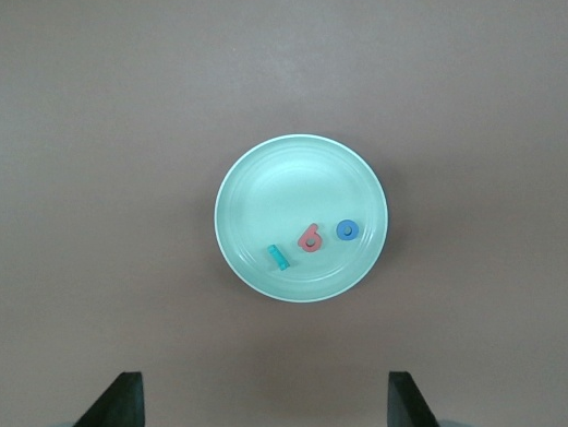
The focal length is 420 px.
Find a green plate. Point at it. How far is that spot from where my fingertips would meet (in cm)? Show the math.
Where the fingertips would meet: pixel (266, 382), depth ≈ 16.4 cm
Green plate: pixel (293, 184), depth ≈ 49.5 cm
Ahead = object depth − fingertip depth = 49.5 − 16.4 = 33.1 cm
Right of the fingertips ≈ 1.1 cm
Down from the fingertips ≈ -10.7 cm
Straight-line distance = √(ahead² + right² + down²) = √(33.1² + 1.1² + (-10.7)²) = 34.8 cm
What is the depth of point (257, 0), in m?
0.45
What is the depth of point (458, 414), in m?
0.57
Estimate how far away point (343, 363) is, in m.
0.55
